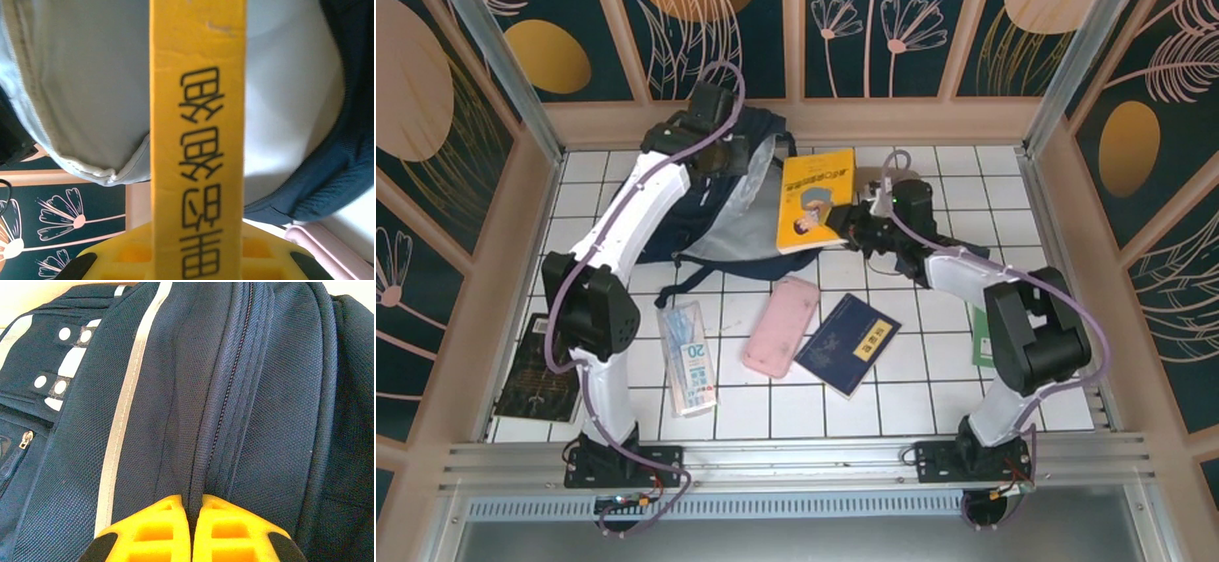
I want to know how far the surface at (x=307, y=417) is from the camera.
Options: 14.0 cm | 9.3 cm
9.3 cm
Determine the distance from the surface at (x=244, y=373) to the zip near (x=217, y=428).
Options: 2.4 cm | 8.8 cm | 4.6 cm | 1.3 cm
2.4 cm
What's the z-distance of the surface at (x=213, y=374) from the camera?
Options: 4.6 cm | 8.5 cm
8.5 cm
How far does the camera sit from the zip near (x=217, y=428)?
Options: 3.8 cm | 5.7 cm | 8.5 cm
8.5 cm
